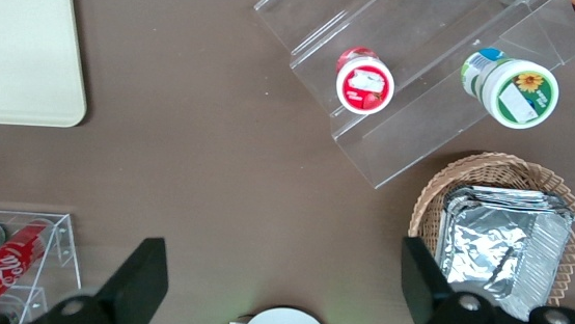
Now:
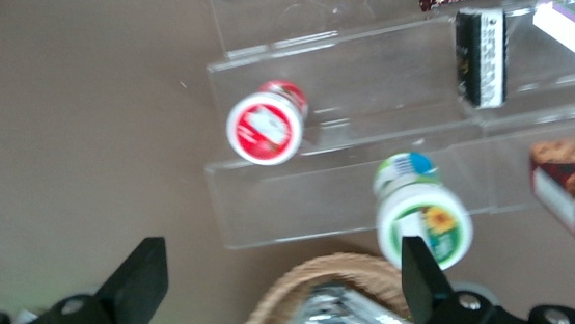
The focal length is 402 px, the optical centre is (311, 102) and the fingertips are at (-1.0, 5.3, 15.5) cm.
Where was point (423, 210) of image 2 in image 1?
[515, 79]
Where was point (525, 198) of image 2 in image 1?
out of view
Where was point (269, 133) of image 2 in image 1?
[371, 87]
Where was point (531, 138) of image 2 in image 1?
out of view
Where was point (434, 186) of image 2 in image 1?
[512, 61]
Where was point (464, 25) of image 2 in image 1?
out of view
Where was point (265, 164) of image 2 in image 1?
[377, 111]
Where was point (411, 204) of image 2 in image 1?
[504, 79]
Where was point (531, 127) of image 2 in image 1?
out of view
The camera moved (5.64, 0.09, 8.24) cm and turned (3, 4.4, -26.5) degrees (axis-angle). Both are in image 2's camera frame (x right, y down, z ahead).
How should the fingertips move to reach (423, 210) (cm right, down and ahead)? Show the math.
Match in image 1: (515, 79)
Lens distortion: small
Without the rotation = (515, 79) rotated by (-3, -4.4, 26.5) degrees = (464, 183)
Disparity in x = 464 - 423 = 41 px
Pixels from centre = 464 - 311 = 153 px
Depth = (focal length · move right - pixels from centre · move ahead) / disparity = (402 · 5.64 - 153 · 8.24) / 41 = (2267.28 - 1260.72) / 41 = 1006.56 / 41 = 24.6 cm
Right of the camera = (x - centre x) · depth / focal length = (423 - 311) · 24.6 / 402 = 6.9 cm
Down from the camera = (y - centre y) · depth / focal length = (210 - 102) · 24.6 / 402 = 6.6 cm
Offset = (right, down, depth) - fingertips = (6.9, 6.6, 24.6) - (-1.0, 5.3, 15.5) = (7.9, 1.3, 9.1) cm
If I closed now, would that point be between the fingertips? no
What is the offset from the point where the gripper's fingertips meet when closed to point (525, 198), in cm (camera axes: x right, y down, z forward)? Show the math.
Match in image 1: out of view, so can't triangulate
Depth ≈ 32.0 cm
Right of the camera ≈ 17.3 cm
Down from the camera ≈ 7.8 cm
Offset = (right, down, depth) - fingertips = (17.3, 7.8, 32.0) - (-1.0, 5.3, 15.5) = (18.3, 2.5, 16.5) cm
If I closed now, would that point be between the fingertips? no
